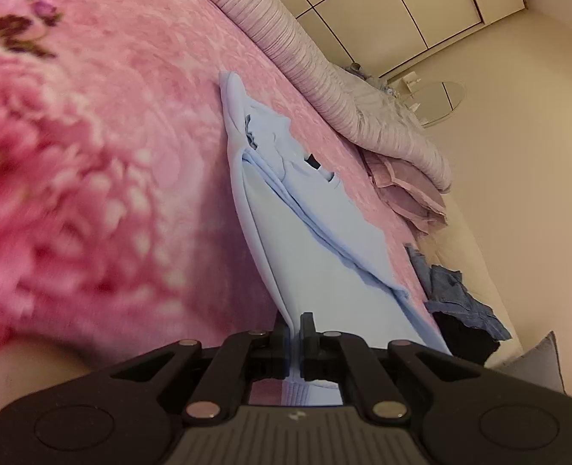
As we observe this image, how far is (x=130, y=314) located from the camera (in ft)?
0.51

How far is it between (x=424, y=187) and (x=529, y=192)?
72.0cm

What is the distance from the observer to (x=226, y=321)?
0.693ft

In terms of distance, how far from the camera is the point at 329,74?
92.1cm

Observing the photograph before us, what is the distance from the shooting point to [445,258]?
1.27 m

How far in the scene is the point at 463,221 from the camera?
53.94 inches

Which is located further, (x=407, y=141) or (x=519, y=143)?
(x=519, y=143)

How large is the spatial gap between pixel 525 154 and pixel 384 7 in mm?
1412

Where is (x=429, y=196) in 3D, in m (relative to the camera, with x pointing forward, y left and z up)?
(1.244, -0.597, 0.156)

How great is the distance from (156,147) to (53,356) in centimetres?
17.2

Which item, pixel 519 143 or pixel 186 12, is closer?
pixel 186 12

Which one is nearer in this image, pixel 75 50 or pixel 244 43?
pixel 75 50

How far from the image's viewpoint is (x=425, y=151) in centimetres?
116.9

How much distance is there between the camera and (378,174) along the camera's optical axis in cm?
115.2

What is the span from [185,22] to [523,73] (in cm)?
229.3

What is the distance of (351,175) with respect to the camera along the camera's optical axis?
920 mm

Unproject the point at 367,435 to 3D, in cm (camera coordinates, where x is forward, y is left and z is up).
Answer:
(5.2, -1.6, -3.9)
